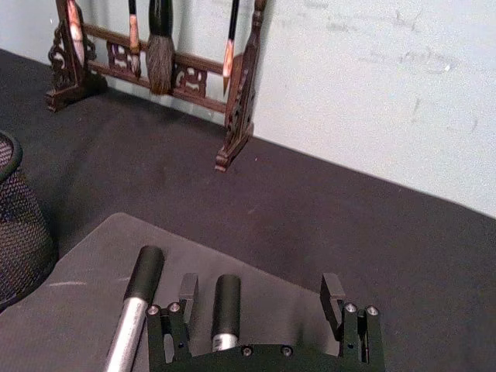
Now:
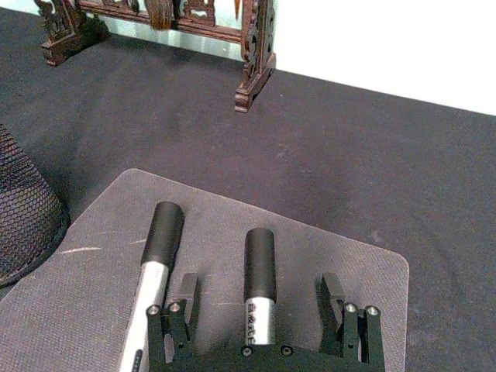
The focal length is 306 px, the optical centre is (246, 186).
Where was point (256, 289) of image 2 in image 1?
[223, 326]
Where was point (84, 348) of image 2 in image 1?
out of view
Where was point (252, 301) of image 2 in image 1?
[219, 336]
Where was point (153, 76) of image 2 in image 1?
[144, 130]
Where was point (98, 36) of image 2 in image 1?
[97, 89]
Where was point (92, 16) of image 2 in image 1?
[95, 73]
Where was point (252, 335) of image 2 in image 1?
hidden
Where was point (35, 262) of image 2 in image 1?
[23, 292]
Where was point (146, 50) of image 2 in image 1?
[140, 107]
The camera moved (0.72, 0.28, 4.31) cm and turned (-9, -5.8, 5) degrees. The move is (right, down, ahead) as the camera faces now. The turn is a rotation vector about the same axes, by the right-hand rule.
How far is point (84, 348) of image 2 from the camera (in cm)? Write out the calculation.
Match in image 1: out of view, so can't triangulate
Depth by eye ≈ 16.7 cm
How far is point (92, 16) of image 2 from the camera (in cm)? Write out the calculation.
Match in image 1: (95, 73)
Lens distortion: small
With the camera's turn undone = (95, 73) rotated by (9, 5.8, -5) degrees = (112, 35)
Disparity in x = 112 − 92 = 20 px
Pixels from centre = 112 − 246 = -134 px
Depth = (focal length × move right − pixels from centre × move ahead) / disparity = (306 × 0.72 − (-134) × 4.31) / 20 = (220.32 − (-577.54)) / 20 = 797.86 / 20 = 39.9 cm
